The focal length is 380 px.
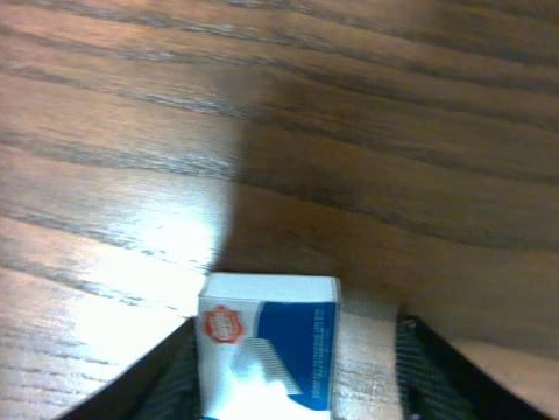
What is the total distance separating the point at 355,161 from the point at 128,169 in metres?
0.054

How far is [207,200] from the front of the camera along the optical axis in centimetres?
9.2

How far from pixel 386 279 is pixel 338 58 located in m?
0.053

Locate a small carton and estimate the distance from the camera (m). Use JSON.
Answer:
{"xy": [269, 338], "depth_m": 0.079}

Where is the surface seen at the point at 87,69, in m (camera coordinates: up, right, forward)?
(0.032, -0.043, 0.087)

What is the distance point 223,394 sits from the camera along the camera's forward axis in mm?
82

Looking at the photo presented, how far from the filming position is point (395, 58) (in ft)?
0.263

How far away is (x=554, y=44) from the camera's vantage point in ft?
0.251

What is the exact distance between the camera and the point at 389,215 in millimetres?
89

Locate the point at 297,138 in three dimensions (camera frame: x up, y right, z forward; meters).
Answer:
(0.016, 0.004, 0.087)

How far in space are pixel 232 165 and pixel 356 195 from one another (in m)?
0.030

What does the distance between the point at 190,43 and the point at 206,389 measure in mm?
75

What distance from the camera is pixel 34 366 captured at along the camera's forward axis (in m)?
0.108

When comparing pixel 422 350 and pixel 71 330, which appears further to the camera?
pixel 71 330

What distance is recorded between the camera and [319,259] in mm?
93

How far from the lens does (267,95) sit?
0.085 meters
